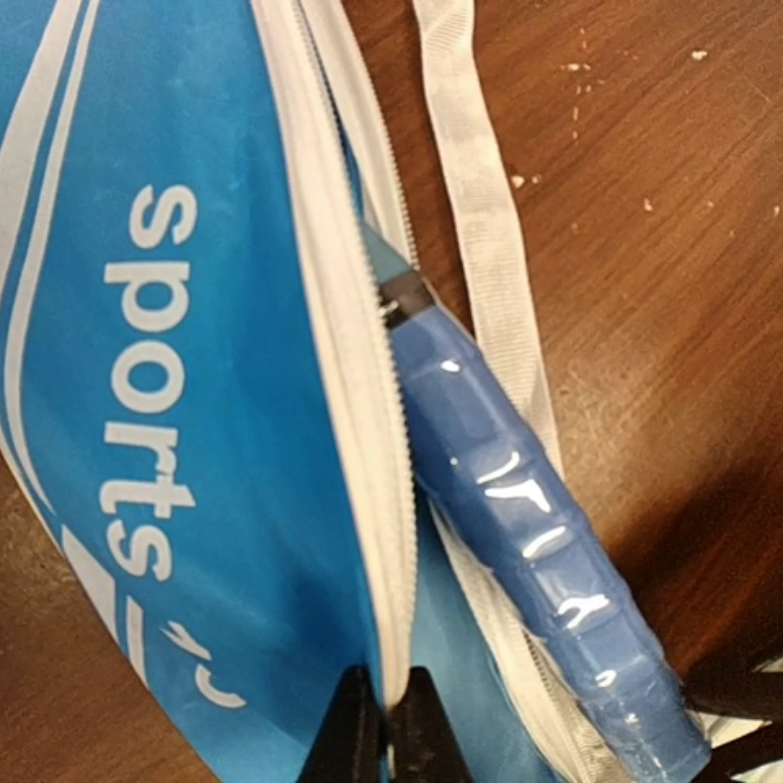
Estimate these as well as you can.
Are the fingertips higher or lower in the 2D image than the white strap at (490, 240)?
lower
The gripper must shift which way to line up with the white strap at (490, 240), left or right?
right
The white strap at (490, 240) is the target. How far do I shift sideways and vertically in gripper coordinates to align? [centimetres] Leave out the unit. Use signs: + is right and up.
[2.7, 7.0]
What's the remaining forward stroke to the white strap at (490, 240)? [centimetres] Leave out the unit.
8.2
